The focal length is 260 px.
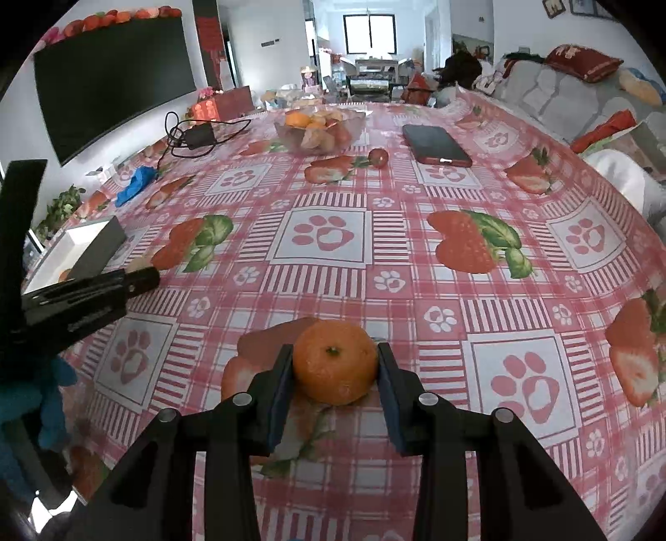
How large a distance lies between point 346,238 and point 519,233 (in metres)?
0.15

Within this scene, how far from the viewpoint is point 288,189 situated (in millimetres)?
252

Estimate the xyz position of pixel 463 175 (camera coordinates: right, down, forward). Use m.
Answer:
(0.150, -0.127, 0.254)

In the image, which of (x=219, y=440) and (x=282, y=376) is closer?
(x=219, y=440)

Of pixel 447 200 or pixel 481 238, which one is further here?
pixel 447 200

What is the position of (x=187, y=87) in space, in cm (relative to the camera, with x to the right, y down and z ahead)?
(-162.3, -216.0, 183.9)

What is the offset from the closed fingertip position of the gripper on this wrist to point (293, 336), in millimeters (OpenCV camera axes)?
(-25, -7, 10)

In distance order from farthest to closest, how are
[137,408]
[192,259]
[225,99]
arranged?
1. [225,99]
2. [192,259]
3. [137,408]

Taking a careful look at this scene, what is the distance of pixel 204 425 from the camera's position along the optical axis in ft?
0.21

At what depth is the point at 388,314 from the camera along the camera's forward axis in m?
0.14

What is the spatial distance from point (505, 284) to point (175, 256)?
10.57 inches

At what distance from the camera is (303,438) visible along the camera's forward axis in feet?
0.34

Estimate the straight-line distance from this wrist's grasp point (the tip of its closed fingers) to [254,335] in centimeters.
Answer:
5.0

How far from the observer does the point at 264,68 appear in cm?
319.9

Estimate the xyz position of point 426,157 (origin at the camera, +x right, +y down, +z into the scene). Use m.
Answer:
(0.110, -0.155, 0.272)

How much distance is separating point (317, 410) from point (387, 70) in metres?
6.24

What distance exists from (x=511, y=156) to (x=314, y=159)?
28.2cm

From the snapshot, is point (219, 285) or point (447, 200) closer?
point (219, 285)

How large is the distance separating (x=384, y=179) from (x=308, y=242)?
12.4cm

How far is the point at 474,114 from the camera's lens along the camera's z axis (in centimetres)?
38.5

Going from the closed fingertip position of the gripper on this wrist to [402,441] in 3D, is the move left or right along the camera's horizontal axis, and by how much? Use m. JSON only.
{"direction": "right", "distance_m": 0.018}

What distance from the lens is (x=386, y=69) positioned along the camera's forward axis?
4.05 m

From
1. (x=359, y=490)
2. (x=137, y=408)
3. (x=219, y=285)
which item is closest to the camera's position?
(x=359, y=490)

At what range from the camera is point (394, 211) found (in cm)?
20.9

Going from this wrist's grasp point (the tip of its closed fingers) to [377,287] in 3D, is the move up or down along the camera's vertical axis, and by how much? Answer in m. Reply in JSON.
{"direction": "up", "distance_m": 0.034}

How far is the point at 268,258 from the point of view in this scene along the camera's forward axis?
0.18 metres

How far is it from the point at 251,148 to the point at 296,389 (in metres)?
0.40
